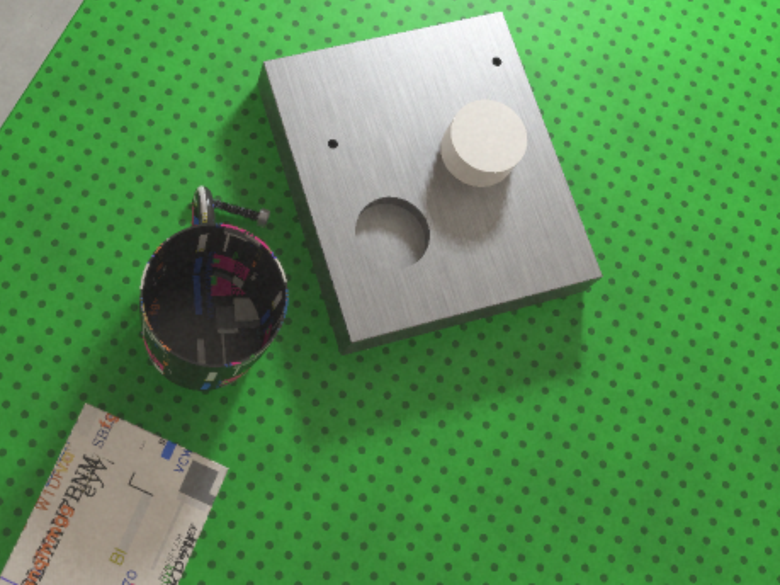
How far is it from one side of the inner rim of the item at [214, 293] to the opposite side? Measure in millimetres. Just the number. 83
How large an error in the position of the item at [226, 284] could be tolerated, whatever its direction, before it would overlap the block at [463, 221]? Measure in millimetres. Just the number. 43
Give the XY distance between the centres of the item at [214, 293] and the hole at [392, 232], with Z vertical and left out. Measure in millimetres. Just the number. 134
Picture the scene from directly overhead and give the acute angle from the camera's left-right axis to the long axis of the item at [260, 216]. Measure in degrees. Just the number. 13
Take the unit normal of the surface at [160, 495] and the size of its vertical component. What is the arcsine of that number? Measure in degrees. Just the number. 90
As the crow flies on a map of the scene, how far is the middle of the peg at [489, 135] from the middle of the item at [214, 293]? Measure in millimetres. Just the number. 217
